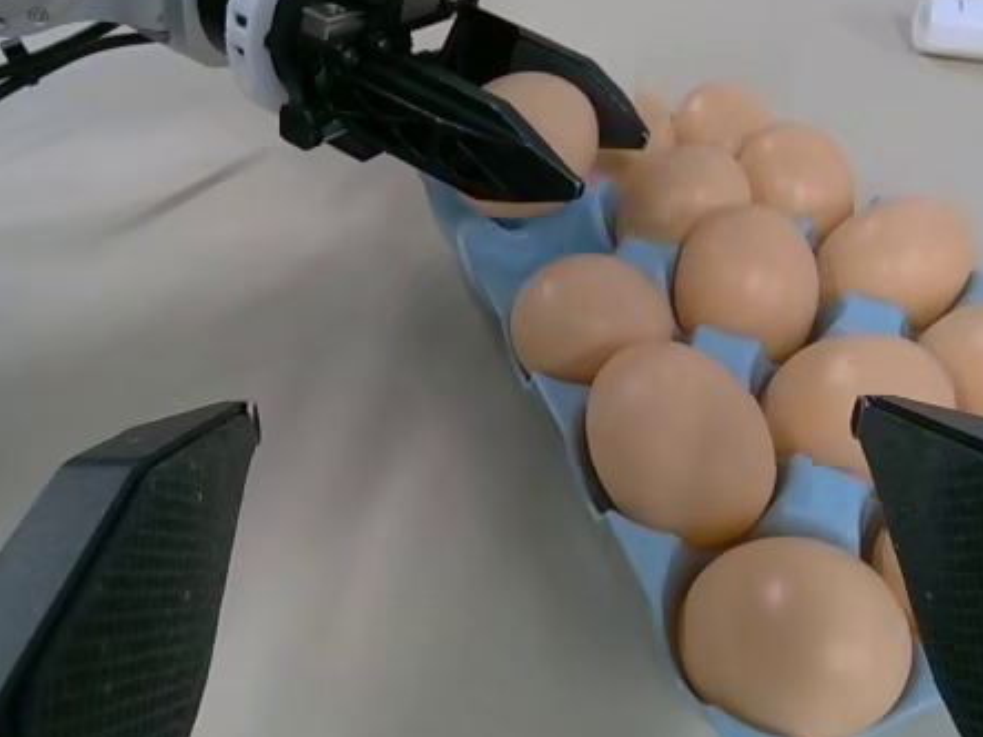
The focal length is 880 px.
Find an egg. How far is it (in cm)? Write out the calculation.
Position in the image: (791, 638)
Edge pixels: (754, 725), (840, 552)
Span in pixels = √((840 − 754)² + (725 − 552)²) = 193 px
Actual span ≈ 4.0 cm
Depth = focal length × actual span ÷ span in pixels = 880 × 4.0 ÷ 193 = 18.2 cm
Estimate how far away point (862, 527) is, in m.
0.200
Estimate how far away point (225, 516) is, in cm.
9.4
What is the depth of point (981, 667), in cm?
7.8
